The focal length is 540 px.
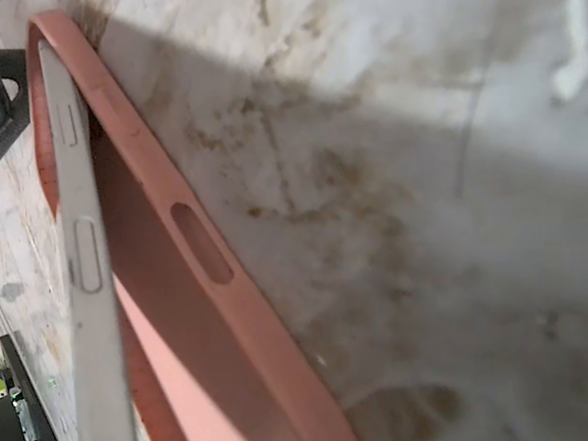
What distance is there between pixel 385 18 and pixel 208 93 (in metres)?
0.044

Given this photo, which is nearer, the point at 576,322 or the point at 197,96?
the point at 576,322

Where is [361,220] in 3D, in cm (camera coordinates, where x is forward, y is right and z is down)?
(8.7, 0.9, 0.0)

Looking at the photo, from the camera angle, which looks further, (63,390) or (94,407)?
(63,390)

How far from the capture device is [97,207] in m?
0.102

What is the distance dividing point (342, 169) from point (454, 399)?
0.033 m

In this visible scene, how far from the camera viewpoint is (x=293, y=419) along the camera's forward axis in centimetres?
9.6

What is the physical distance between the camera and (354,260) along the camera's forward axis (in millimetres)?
90

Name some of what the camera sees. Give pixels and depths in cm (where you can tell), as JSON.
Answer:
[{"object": "case", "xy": [200, 337]}, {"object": "phone", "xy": [90, 268], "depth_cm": 9.1}]

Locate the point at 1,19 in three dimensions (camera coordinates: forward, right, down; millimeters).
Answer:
(215, -129, -86)

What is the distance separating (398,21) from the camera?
0.073 meters

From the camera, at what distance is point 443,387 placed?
0.084 m

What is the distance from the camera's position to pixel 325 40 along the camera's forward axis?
0.083m

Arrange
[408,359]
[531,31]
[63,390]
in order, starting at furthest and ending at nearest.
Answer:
[63,390] > [408,359] > [531,31]

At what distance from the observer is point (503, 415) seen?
0.079m

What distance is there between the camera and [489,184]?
0.071m
